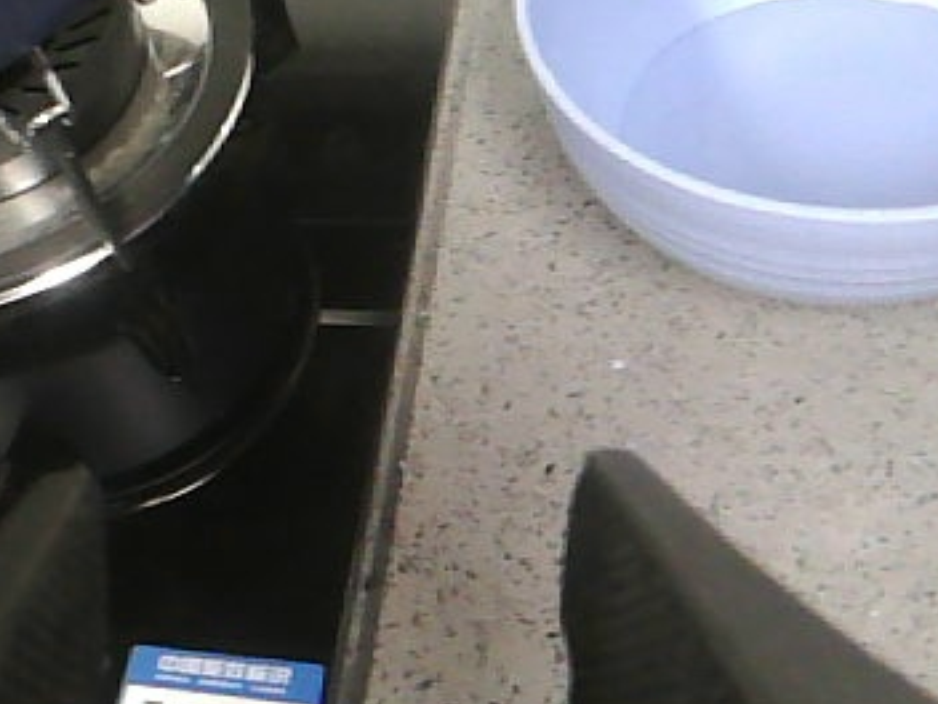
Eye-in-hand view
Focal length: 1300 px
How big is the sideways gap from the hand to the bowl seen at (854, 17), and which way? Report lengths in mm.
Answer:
Right 147mm.
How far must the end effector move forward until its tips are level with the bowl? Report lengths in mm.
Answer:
262mm.
